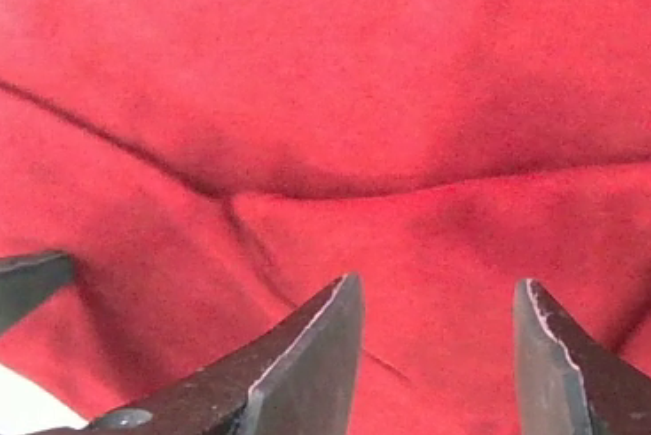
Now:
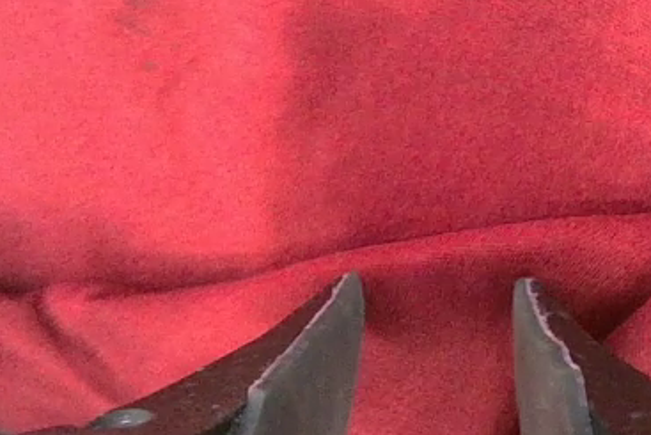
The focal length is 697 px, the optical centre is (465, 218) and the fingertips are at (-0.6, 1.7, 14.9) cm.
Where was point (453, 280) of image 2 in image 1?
[567, 211]
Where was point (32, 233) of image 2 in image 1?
[236, 145]
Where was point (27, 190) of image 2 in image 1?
[241, 109]
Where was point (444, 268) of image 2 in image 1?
[560, 201]
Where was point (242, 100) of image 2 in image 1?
[422, 43]
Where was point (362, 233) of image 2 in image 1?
[502, 163]
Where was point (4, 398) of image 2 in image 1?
[182, 287]
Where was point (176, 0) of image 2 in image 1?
out of view
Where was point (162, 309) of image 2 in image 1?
[328, 215]
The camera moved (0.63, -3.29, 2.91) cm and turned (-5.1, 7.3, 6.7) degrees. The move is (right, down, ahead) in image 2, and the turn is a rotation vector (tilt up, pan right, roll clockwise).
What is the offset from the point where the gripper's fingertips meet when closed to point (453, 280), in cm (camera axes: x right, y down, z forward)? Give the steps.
In image 1: (567, 211)
Lens distortion: small
Corrected for the turn = (567, 211) rotated by (5.1, -7.3, -6.7) degrees = (473, 143)
Disparity in y = 143 − 280 = -137 px
Pixels from centre = 143 − 218 = -75 px
Depth = (focal length × move down − pixels from centre × move ahead) ÷ disparity = (697 × (-3.29) − (-75) × 2.91) ÷ (-137) = (-2293.13 − (-218.25)) ÷ (-137) = -2074.88 ÷ (-137) = 15.1 cm
Right of the camera = (x − centre x) × depth ÷ focal length = (453 − 465) × 15.1 ÷ 697 = -0.3 cm
Down from the camera = (y − centre y) × depth ÷ focal length = (280 − 218) × 15.1 ÷ 697 = 1.3 cm
Offset = (right, down, depth) − fingertips = (-0.3, 1.3, 15.1) − (-0.6, 1.7, 14.9) = (0.3, -0.4, 0.2) cm
Between the fingers? yes
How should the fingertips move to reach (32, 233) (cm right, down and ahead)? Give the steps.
In image 1: (236, 145)
Lens distortion: small
Corrected for the turn = (236, 145) rotated by (5.1, -7.3, -6.7) degrees = (118, 111)
Disparity in y = 111 − 233 = -122 px
Pixels from centre = 111 − 218 = -107 px
Depth = (focal length × move down − pixels from centre × move ahead) ÷ disparity = (697 × (-3.29) − (-107) × 2.91) ÷ (-122) = (-2293.13 − (-311.37)) ÷ (-122) = -1981.76 ÷ (-122) = 16.2 cm
Right of the camera = (x − centre x) × depth ÷ focal length = (32 − 465) × 16.2 ÷ 697 = -10.1 cm
Down from the camera = (y − centre y) × depth ÷ focal length = (233 − 218) × 16.2 ÷ 697 = 0.3 cm
Offset = (right, down, depth) − fingertips = (-10.1, 0.3, 16.2) − (-0.6, 1.7, 14.9) = (-9.5, -1.4, 1.3) cm
Between the fingers? no
